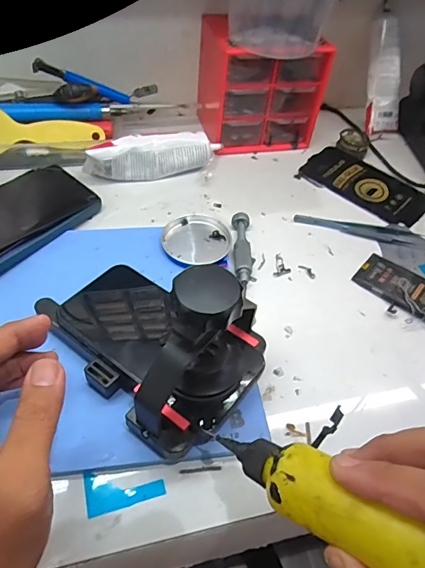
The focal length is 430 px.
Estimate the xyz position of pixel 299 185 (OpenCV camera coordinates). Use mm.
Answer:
(100, -113, 498)

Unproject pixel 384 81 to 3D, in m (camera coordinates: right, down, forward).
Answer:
(0.214, -0.252, 0.542)

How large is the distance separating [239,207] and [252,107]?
0.131 meters

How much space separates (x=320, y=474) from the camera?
0.200m

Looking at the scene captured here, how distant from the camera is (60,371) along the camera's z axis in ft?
0.773

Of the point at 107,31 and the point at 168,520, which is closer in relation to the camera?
the point at 168,520

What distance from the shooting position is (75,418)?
29.6cm

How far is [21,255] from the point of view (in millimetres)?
381

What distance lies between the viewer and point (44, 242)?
396 millimetres

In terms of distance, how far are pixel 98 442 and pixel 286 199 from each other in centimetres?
31.8

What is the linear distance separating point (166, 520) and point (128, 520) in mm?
23

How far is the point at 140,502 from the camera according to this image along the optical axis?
26.9 centimetres

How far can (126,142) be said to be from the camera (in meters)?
0.445

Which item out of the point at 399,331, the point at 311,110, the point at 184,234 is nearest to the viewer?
the point at 399,331

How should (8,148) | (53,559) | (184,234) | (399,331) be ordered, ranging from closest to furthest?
(53,559)
(399,331)
(184,234)
(8,148)

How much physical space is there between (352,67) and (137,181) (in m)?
0.337

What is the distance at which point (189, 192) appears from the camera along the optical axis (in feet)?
1.542

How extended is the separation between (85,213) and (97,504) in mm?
267

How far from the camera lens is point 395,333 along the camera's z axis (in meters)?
0.369

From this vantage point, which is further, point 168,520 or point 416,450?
point 168,520

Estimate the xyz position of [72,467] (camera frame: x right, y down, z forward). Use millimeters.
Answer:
(-89, 116, 274)

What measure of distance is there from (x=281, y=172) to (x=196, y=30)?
19.5 centimetres

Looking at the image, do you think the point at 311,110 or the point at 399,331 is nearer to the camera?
the point at 399,331
